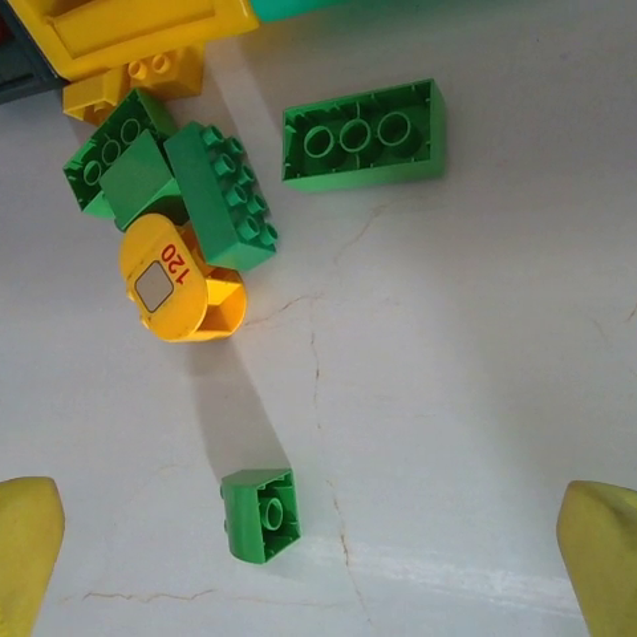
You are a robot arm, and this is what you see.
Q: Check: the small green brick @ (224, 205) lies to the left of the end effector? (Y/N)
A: Y
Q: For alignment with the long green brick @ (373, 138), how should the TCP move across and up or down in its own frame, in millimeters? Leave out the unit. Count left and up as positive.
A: [-24, 44]
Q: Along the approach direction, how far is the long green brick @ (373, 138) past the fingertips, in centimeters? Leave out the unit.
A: 14.4
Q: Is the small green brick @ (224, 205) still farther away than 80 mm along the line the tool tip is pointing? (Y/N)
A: Y
